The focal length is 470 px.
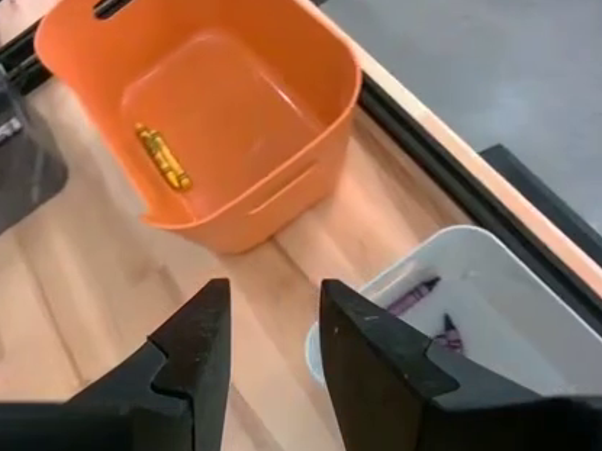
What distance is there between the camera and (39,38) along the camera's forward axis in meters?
0.38

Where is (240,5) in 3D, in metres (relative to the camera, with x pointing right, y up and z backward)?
(-0.057, 0.205, -0.432)

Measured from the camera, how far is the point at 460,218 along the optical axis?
391mm

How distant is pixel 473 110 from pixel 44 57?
1.20 meters

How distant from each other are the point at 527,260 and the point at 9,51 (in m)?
0.59

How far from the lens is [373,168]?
1.375 feet

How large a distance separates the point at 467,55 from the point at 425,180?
117.1cm

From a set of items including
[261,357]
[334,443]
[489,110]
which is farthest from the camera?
[489,110]

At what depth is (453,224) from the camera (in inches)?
15.38

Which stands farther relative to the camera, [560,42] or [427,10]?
[427,10]

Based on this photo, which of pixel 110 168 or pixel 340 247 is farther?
pixel 110 168

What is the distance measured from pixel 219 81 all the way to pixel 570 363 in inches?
14.88

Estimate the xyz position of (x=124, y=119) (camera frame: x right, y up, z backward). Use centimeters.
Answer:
(-18.5, 11.1, -47.3)

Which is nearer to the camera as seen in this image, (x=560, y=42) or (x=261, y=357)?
(x=261, y=357)

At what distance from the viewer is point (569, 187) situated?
123.6 centimetres

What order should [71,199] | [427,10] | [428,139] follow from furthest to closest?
[427,10] > [71,199] > [428,139]

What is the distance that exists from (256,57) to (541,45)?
121.2 centimetres

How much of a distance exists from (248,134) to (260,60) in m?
0.08

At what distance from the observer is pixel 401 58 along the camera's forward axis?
145.2cm

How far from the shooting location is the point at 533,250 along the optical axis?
0.36 meters

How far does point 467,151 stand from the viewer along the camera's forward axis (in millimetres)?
401

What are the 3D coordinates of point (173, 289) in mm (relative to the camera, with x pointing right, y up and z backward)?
(-114, -57, -409)

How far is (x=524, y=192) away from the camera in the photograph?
75.3cm
